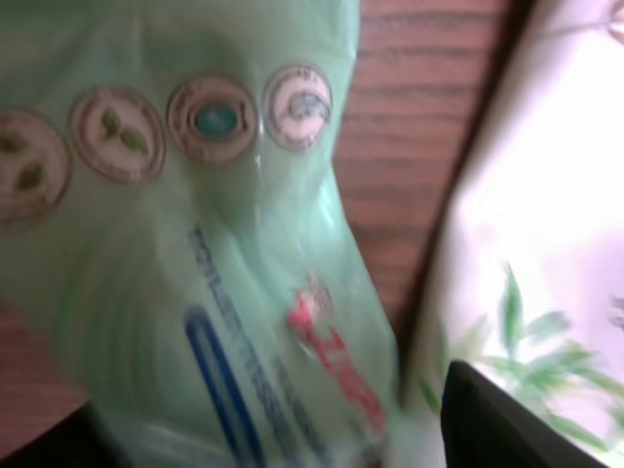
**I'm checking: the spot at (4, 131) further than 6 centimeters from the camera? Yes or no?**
Yes.

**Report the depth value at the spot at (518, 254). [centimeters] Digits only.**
9.1

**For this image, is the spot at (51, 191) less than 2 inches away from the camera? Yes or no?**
No.

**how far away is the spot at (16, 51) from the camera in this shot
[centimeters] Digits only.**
7.8

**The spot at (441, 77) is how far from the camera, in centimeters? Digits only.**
10.0

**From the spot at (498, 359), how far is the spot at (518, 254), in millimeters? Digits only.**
24

